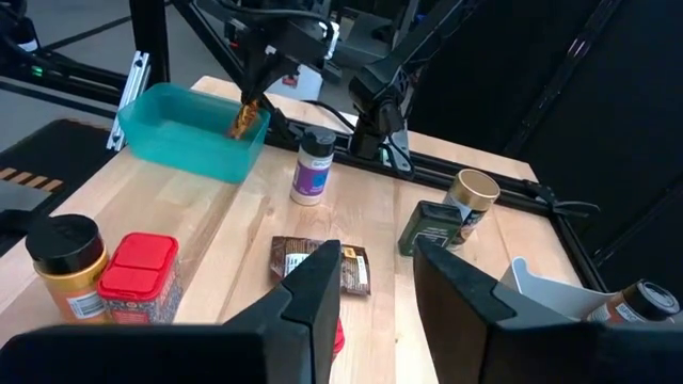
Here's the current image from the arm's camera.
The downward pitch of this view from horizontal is 40°.
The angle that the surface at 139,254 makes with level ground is 1°.
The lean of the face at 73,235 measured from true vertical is 89°.
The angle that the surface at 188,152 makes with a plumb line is 3°.
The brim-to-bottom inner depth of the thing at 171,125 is 5.7 centimeters.
